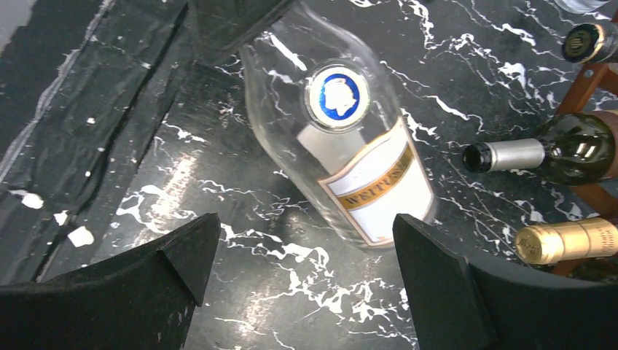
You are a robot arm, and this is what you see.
Input: Interpolating halfway from the dark wine bottle at pixel (591, 41) toward the black cap at pixel (477, 152), is the new point to the right or left of where you started?
Output: left
Input: A box must be placed so both the silver-capped bottle at pixel (329, 125) and the dark wine bottle at pixel (591, 41) are to its left in the image. Which one should it sit just beside, the dark wine bottle at pixel (591, 41) or the silver-capped bottle at pixel (329, 125)?
Output: the dark wine bottle
Input: The arm must reach the black cap at pixel (477, 152), starting from the silver-capped bottle at pixel (329, 125); which direction across the image is that, left or right?
Output: right
